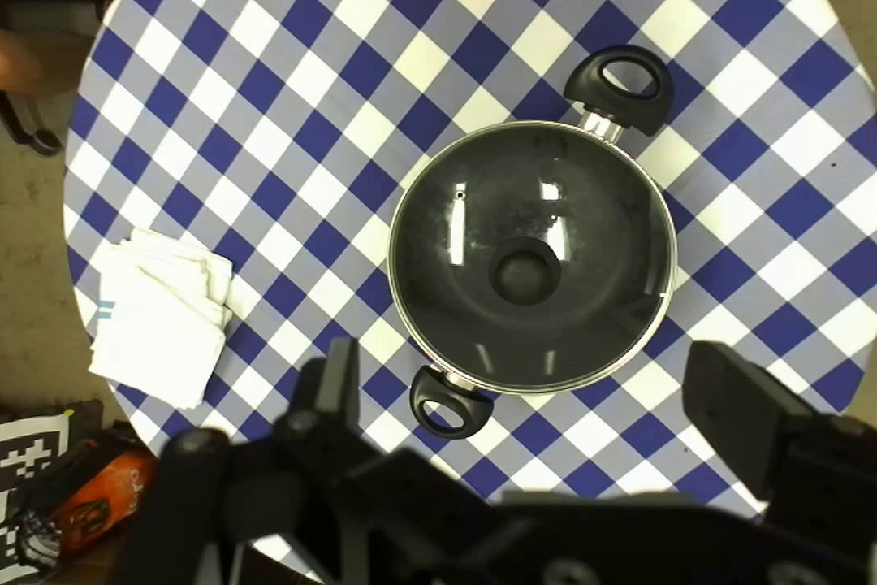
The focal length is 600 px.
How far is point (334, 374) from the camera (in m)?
0.135
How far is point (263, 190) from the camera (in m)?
0.689
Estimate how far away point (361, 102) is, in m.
0.630
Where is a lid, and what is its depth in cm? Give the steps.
Position in the image: (531, 244)
Edges: (389, 256), (675, 256)
Apparent size = 675 − 389 = 286 px
Real size ≈ 24.9 cm
Distance from the camera = focal length × real size ÷ apparent size = 600 × 24.9 ÷ 286 = 52.2 cm
